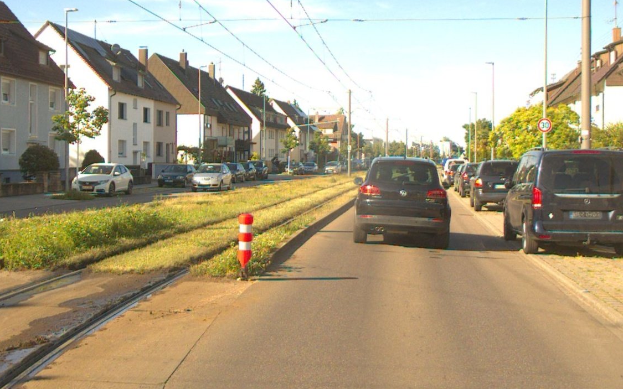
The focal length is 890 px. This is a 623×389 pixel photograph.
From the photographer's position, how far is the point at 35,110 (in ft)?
178

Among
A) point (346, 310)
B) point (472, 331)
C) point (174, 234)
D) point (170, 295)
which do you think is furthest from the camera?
point (174, 234)

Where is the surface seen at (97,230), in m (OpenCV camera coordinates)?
(-3.57, 0.58, 14.75)

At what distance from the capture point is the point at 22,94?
52.3 meters

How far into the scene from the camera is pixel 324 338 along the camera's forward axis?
314 inches

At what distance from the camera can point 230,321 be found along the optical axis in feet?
28.0

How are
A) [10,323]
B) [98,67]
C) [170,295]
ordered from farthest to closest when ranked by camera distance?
[98,67], [170,295], [10,323]

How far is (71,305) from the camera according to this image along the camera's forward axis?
30.3 feet

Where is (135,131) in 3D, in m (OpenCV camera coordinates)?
(-14.72, -5.03, 73.88)

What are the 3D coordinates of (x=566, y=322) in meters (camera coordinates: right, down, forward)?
(2.63, 1.25, 9.50)

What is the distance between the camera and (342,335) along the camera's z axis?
8165 millimetres

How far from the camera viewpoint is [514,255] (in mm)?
16868

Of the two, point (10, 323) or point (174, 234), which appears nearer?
point (10, 323)

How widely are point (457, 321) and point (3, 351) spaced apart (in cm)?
448

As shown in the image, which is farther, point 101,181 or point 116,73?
point 116,73

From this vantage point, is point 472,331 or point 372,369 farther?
point 472,331

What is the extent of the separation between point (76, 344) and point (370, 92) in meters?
69.5

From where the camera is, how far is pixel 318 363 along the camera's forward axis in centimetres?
695

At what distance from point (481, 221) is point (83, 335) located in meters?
20.0

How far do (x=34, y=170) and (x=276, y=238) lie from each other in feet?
113

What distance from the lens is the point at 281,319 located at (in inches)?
348

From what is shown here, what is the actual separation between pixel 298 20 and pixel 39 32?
44.3m

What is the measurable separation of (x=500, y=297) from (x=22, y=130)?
151ft
